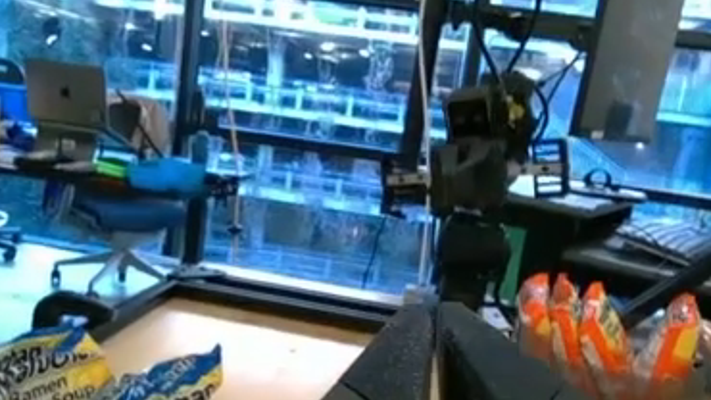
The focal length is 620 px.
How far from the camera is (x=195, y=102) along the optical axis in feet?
11.875

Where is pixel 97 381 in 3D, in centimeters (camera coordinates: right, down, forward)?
(-15.9, 11.2, 38.2)

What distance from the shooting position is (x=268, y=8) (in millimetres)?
3565

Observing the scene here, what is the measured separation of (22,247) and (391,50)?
7.917 feet

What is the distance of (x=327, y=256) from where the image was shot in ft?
11.647

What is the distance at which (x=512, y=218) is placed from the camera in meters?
1.188

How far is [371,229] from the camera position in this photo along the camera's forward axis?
3.552 metres

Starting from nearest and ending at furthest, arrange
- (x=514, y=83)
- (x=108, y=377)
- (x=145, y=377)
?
(x=145, y=377) → (x=108, y=377) → (x=514, y=83)

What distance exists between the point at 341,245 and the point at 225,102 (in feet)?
3.435

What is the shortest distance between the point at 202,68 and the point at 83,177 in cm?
165.6

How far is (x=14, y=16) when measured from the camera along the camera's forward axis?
3.627m

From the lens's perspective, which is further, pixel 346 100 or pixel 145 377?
pixel 346 100

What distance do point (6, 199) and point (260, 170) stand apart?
1.495 metres

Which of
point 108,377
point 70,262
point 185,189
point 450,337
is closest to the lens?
point 450,337

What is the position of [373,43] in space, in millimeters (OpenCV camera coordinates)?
(105, -880, 3535)

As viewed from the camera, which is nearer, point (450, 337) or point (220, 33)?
point (450, 337)

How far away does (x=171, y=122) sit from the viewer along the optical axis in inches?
140.14

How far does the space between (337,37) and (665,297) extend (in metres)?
3.048

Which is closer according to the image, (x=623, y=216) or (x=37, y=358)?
(x=37, y=358)

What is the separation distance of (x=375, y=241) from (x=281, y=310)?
9.093ft

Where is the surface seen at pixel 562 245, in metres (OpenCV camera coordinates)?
(0.386, 0.085, 1.149)

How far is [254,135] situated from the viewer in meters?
3.636

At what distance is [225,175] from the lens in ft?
7.750
